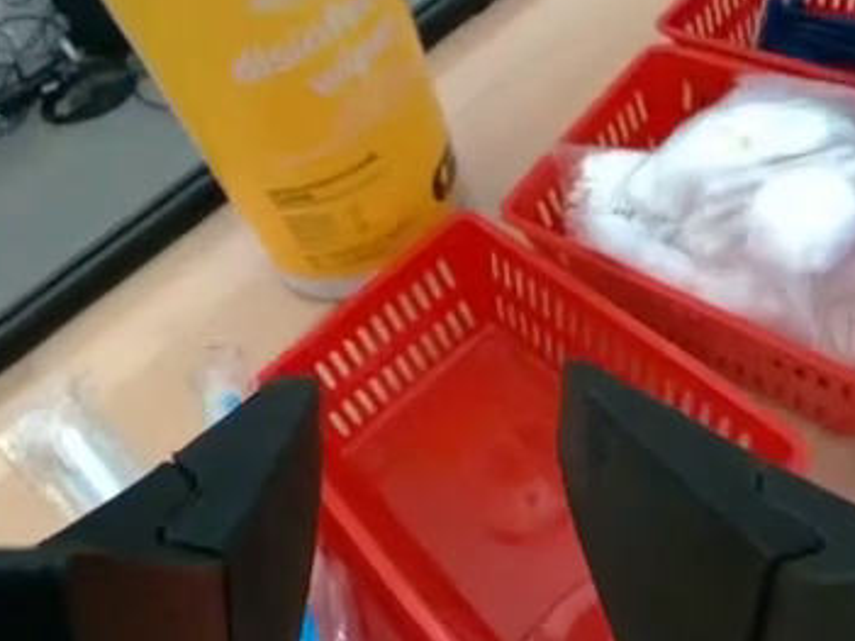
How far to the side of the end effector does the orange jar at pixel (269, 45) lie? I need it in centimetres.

4 centimetres to the left

